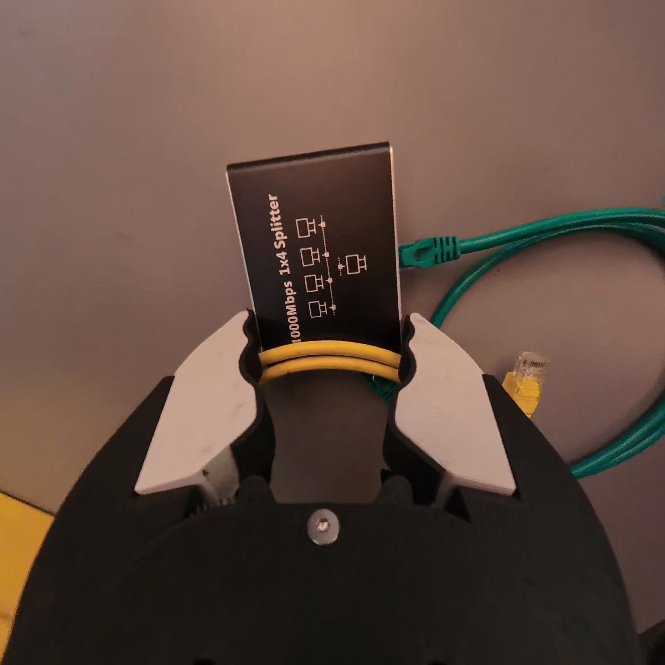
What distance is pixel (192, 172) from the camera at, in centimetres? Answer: About 12.9 centimeters
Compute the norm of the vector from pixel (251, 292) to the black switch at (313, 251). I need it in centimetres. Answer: About 3.1 centimeters
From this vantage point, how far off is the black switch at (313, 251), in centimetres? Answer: About 11.0 centimeters
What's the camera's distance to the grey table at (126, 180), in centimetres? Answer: About 13.0 centimeters
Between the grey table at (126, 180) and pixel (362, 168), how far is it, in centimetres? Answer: About 11.2 centimeters
